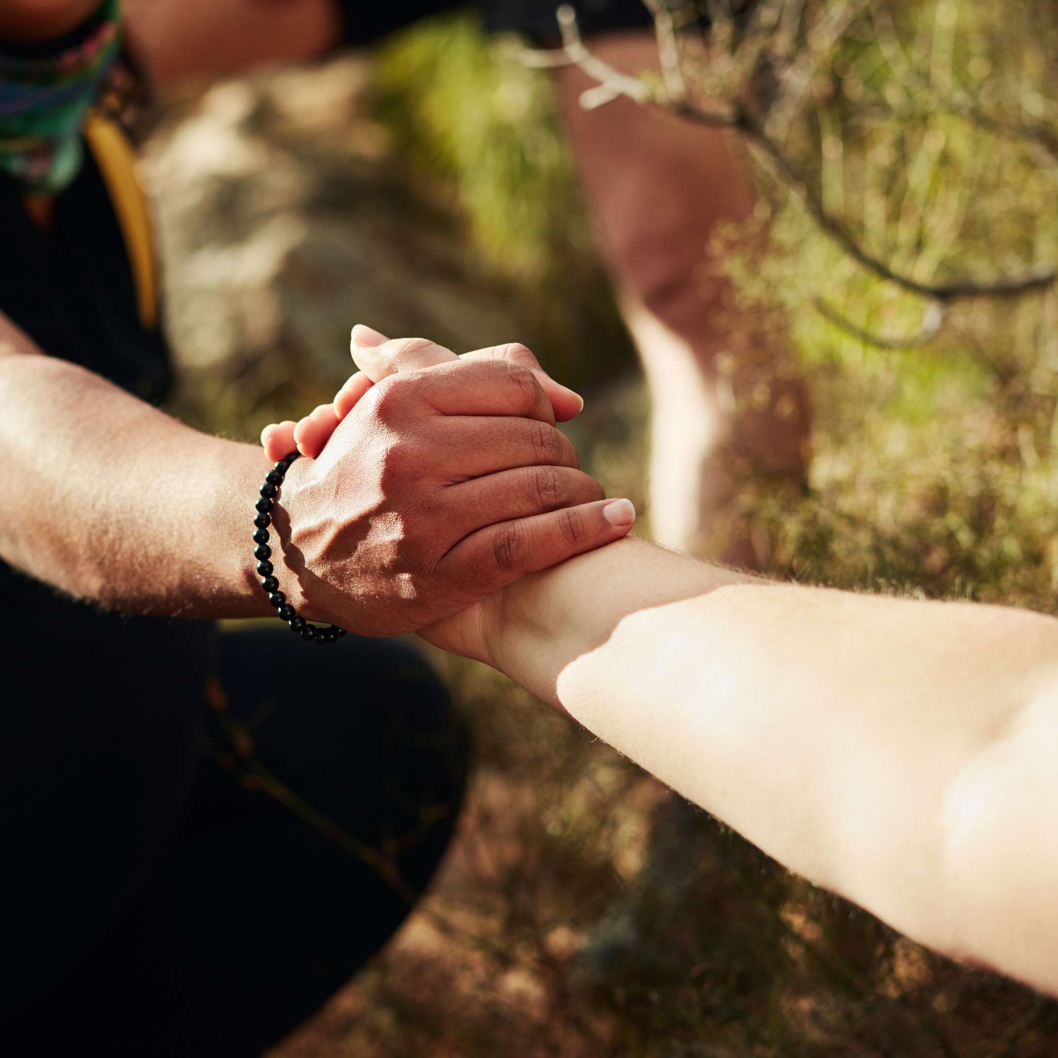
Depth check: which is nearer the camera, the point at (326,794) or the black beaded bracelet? black beaded bracelet
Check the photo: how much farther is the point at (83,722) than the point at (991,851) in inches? 15
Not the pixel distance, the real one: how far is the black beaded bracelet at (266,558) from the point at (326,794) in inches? 17
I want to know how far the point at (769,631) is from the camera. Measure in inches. 30
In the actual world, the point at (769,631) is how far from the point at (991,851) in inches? 4
